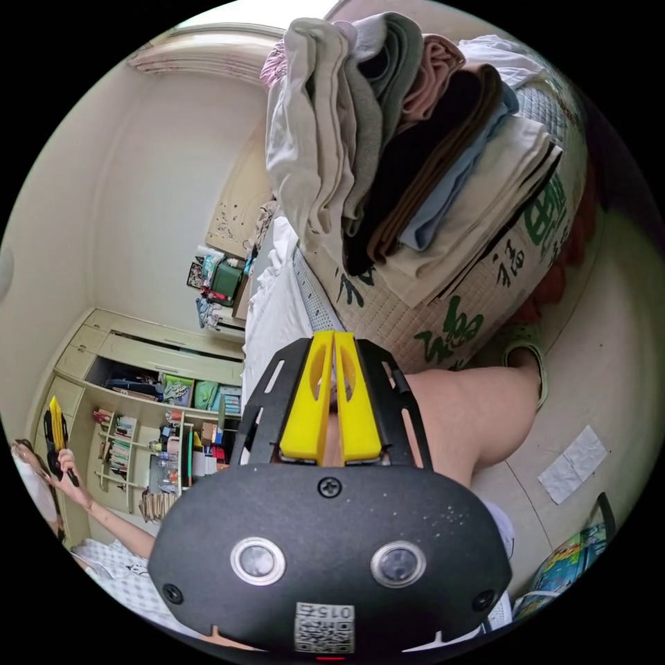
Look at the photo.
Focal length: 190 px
Please report the distance between the lens and the point at x=181, y=195. A rough figure will do.
=> 1498 mm
Check the photo: how much farther is the point at x=233, y=199 than the point at x=303, y=207? A rough figure will do.
=> 1523 mm
Compare the point at x=235, y=273 with the point at x=288, y=190: which one is closer to the camera?
=> The point at x=288, y=190
Where along the depth axis is the point at x=373, y=329, counting from the camera? A rough figure will do.
=> 259 mm
